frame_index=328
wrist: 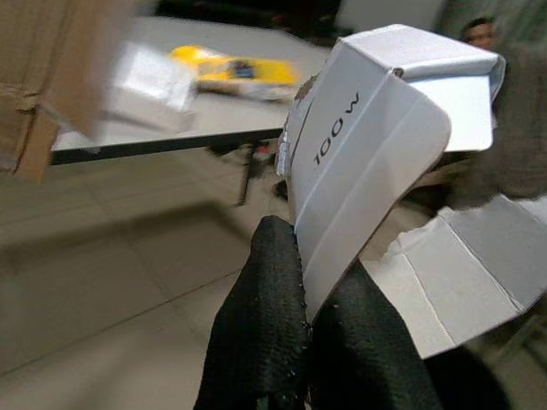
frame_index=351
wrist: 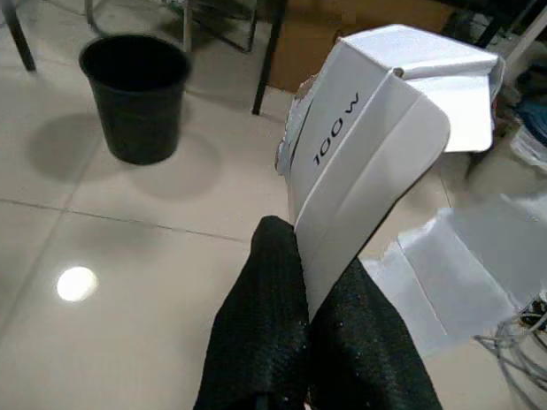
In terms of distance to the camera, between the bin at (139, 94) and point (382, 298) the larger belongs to the bin at (139, 94).
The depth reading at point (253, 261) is 70 mm.
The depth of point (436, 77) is 71 mm.
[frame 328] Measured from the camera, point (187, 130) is 475 mm away.
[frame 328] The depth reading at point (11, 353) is 850 mm.
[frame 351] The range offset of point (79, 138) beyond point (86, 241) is 158 mm.
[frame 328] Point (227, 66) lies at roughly 580 mm from the camera.
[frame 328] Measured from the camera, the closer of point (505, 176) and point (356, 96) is point (356, 96).
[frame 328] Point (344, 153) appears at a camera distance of 71 mm.
